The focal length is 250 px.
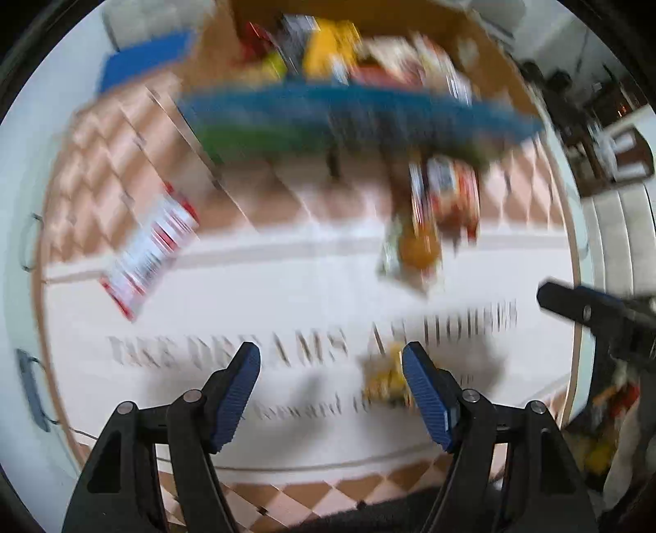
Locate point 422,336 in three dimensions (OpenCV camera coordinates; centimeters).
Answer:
(9.0, 5.8, 23.3)

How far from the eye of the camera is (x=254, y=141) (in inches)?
6.93

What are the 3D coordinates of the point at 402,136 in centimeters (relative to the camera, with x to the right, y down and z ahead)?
(6.1, -12.2, 18.9)

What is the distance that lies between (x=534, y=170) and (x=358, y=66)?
0.303 meters

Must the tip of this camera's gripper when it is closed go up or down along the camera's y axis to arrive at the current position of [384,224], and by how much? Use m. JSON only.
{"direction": "up", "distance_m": 0.085}

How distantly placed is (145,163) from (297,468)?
0.379 metres

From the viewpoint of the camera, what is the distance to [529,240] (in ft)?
0.854

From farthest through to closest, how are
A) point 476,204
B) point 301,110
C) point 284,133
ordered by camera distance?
point 476,204, point 284,133, point 301,110

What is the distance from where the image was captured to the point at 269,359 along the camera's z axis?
215 millimetres

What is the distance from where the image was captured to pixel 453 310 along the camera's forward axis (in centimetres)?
23.9

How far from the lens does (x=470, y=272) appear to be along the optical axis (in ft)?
0.801

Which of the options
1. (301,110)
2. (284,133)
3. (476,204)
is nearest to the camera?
(301,110)

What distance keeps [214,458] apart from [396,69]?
0.483 m

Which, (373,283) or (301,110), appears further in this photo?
(373,283)

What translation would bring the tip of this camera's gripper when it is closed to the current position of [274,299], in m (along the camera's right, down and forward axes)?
(-0.050, -0.015, 0.089)

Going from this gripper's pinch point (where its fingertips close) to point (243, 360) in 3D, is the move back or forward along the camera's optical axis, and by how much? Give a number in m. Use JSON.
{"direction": "back", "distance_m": 0.029}

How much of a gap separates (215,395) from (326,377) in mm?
158

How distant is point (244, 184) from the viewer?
223mm

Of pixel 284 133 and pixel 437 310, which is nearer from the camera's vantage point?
pixel 284 133

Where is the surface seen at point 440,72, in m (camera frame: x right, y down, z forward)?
(0.125, -0.234, 0.197)

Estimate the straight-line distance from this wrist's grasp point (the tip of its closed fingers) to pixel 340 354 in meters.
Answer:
0.100

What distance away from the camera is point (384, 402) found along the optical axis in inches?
8.86

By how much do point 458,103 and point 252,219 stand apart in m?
0.199

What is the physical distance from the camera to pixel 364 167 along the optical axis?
0.236 meters

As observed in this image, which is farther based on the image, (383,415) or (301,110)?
(383,415)

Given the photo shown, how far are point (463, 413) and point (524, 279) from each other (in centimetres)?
28.1

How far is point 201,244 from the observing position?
21.5cm
